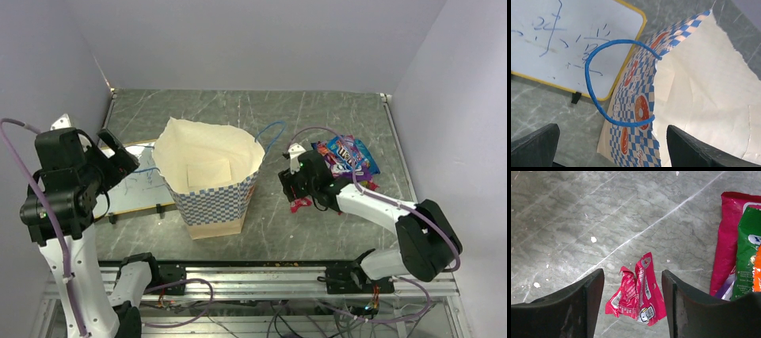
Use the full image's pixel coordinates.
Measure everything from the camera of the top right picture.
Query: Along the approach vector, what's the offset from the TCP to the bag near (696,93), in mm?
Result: 252 mm ahead.
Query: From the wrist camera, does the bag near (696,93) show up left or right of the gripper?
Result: Easy: right.
